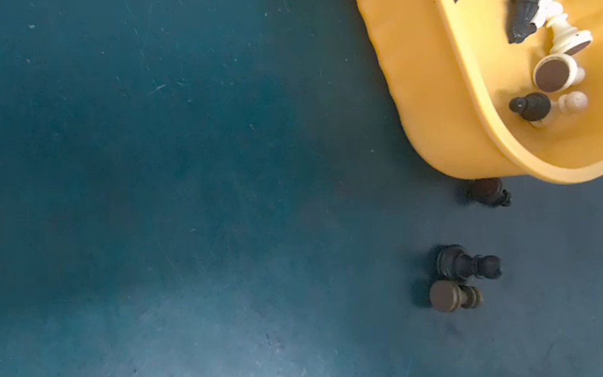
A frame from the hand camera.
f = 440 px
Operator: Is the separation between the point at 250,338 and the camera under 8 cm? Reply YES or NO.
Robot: NO.
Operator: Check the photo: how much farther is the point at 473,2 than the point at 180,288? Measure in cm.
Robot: 9.2 cm.
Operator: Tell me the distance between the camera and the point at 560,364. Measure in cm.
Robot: 27.5 cm.
